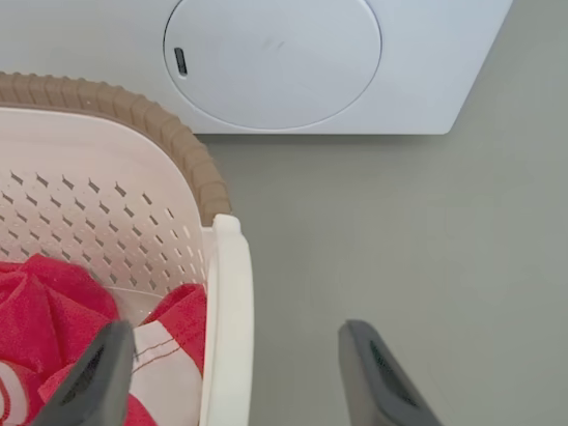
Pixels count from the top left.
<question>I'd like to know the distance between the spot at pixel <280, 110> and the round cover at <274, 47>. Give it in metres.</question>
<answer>0.043 m.</answer>
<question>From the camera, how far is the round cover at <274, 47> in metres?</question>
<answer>0.223 m.</answer>
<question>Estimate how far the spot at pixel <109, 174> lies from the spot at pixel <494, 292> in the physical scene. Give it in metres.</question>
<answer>0.240 m.</answer>
